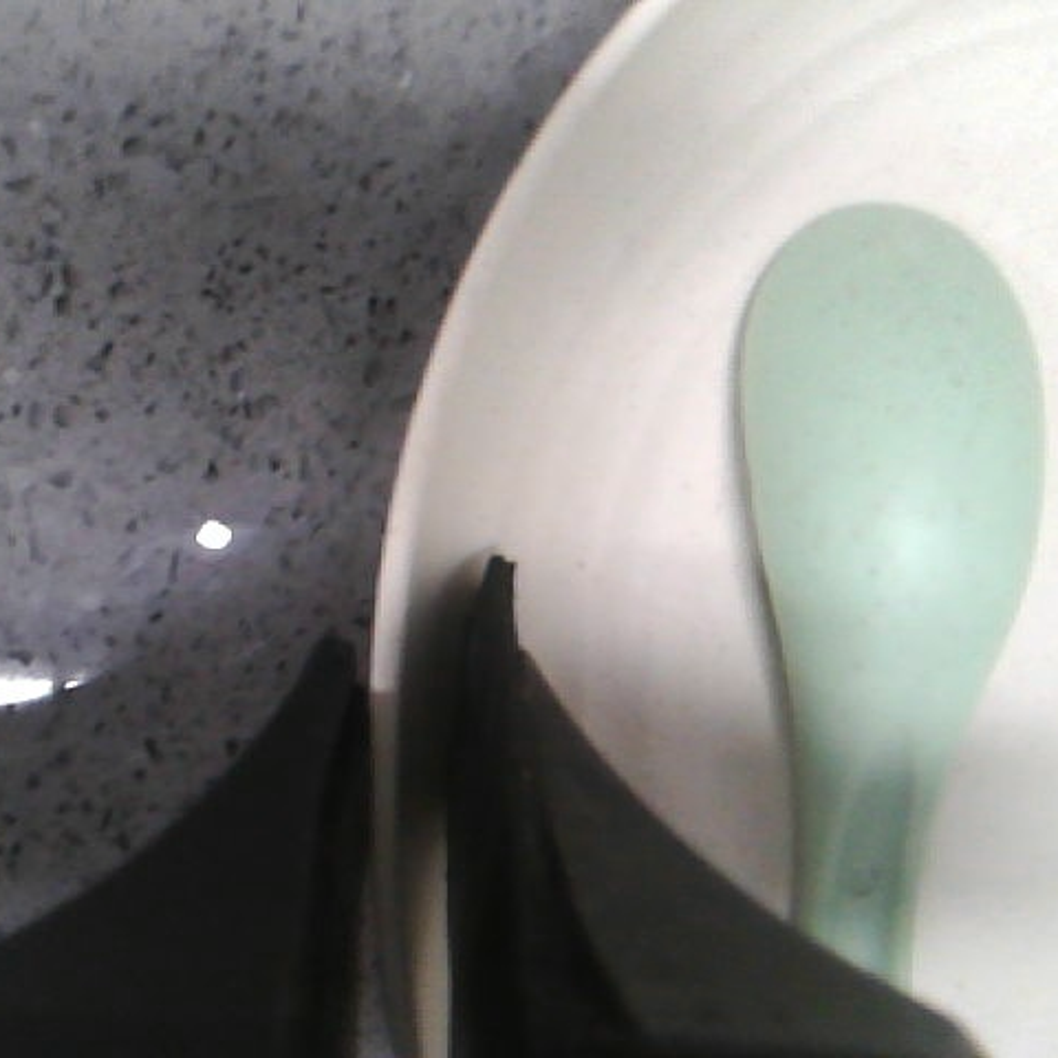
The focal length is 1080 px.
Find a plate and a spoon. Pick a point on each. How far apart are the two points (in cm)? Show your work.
Plate: at (574, 430), depth ≈ 13.8 cm
Spoon: at (893, 391), depth ≈ 14.6 cm
Gap in the image plane ≈ 4.4 cm
Depth gap = 14.6 − 13.8 = 0.8 cm
Straight-line distance = √(gap in the image plane² + depth gap²) = √(4.4² + 0.8²) = 4.5 cm
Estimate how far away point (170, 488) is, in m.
0.14
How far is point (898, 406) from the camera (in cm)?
14.6
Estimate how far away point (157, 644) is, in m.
0.14
